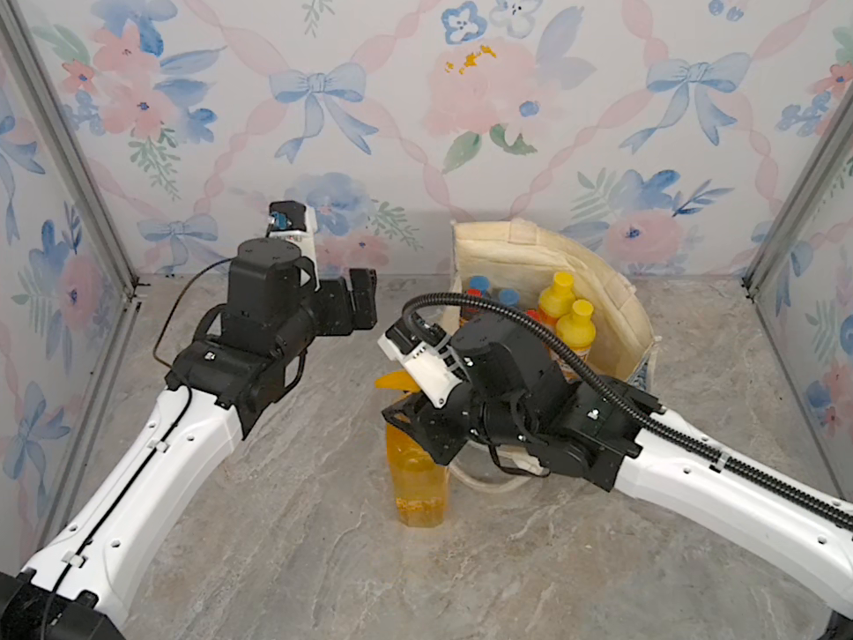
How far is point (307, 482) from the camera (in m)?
0.976
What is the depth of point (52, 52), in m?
0.933
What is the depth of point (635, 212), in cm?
116.2
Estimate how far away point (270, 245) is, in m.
0.602
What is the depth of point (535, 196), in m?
1.135
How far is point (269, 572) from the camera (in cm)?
89.3
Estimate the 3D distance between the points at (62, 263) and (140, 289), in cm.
19.3
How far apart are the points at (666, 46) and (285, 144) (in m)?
0.588
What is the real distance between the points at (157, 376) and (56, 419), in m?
0.162
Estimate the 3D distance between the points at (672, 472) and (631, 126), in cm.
72.3
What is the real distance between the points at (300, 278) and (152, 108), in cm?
58.5
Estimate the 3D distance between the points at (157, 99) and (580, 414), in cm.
81.7
